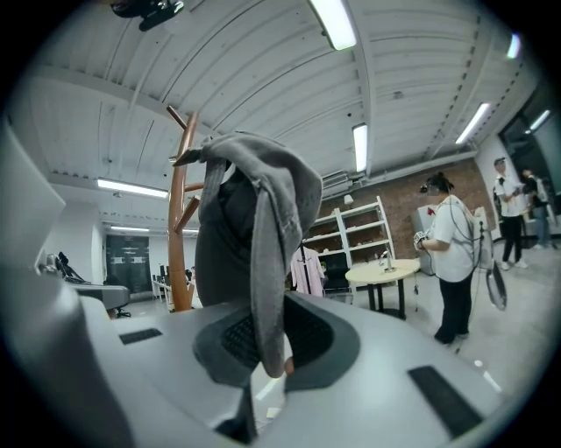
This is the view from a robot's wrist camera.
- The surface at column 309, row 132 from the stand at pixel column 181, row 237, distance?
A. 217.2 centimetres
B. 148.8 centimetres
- A
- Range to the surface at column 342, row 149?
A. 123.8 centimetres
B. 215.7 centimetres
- B
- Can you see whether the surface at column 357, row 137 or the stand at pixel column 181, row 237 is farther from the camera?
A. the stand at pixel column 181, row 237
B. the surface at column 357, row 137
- B
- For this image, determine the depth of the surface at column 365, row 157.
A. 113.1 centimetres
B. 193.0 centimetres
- B
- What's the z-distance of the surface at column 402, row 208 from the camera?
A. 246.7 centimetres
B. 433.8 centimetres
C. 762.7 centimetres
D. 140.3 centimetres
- A
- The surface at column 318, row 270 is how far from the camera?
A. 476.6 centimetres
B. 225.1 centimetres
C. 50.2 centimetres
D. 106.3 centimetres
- B
